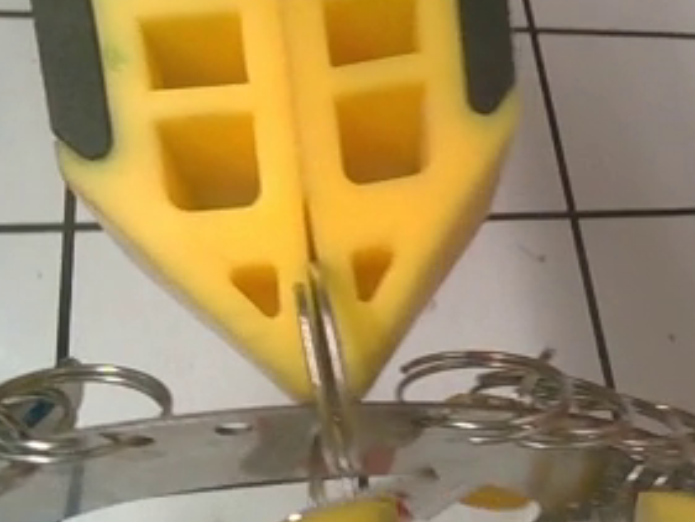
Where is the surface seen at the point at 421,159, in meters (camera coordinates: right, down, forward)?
(0.009, -0.012, 0.115)

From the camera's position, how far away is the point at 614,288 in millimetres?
397

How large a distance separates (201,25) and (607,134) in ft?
1.15

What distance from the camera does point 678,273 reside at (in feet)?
1.32

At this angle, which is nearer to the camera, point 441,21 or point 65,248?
point 441,21

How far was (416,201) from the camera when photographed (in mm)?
109

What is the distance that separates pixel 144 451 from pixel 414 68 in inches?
2.24

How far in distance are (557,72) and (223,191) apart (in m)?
0.35

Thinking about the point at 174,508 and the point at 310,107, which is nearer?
the point at 310,107

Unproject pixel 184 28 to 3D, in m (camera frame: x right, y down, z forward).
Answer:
(-0.017, -0.025, 0.108)

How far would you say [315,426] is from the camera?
119 mm

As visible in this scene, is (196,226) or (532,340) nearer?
(196,226)

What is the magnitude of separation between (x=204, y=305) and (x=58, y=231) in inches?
11.22

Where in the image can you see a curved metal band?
(129, 458)

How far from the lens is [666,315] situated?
0.39 meters

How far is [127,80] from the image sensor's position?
107 mm

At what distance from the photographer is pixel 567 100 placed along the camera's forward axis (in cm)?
43.6

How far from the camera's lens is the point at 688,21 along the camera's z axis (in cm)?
46.8
